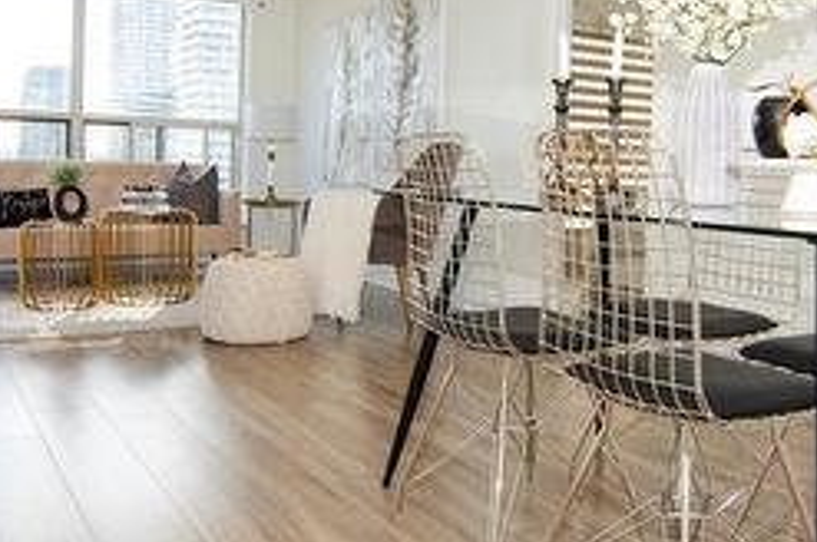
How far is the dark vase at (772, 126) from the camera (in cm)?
224.8
